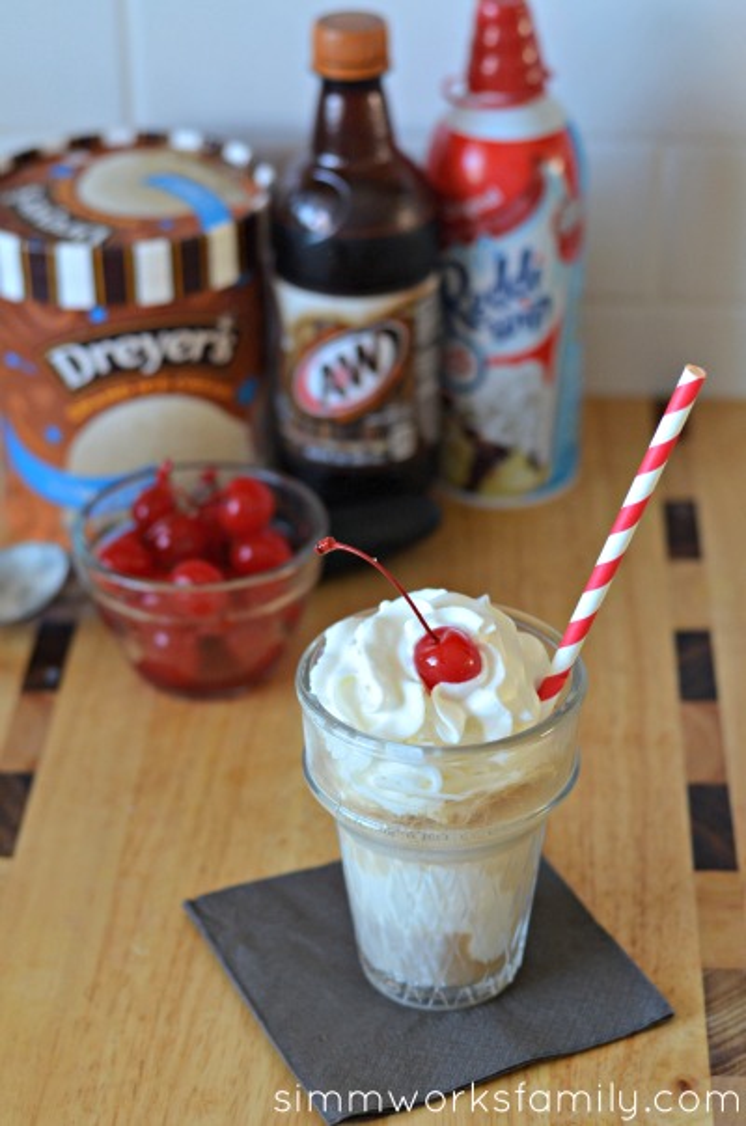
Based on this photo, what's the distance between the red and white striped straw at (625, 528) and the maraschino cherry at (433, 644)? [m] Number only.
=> 0.069
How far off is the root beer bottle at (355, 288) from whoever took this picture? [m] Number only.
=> 0.966
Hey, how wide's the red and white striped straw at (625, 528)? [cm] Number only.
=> 0.6
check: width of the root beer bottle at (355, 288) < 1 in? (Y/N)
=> N.
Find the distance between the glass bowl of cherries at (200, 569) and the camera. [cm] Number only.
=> 91.1
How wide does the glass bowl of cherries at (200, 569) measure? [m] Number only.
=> 0.092
